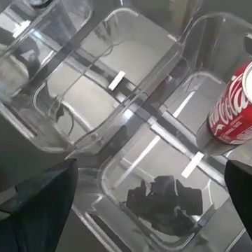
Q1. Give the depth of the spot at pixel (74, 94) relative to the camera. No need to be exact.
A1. About 361mm.

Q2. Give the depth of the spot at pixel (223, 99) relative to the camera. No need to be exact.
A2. About 235mm.

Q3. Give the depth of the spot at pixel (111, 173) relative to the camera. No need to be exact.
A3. About 320mm.

